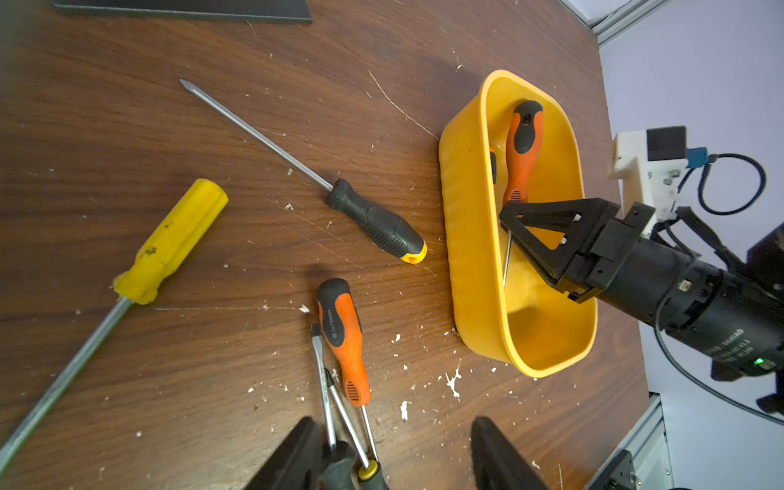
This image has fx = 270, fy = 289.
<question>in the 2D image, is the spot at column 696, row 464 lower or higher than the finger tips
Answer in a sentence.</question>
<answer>In the 2D image, the spot at column 696, row 464 appears lower than the finger tips.</answer>
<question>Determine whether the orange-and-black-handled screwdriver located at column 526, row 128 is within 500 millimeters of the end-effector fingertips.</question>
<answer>Yes</answer>
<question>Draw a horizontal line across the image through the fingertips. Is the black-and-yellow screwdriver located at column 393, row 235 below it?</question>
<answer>No.</answer>
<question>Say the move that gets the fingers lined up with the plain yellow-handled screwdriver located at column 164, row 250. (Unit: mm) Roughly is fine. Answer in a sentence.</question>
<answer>The move is 115 millimeters left and 31 millimeters up.</answer>
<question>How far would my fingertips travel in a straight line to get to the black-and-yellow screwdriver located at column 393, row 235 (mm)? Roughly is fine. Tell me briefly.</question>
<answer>134 millimeters away.</answer>
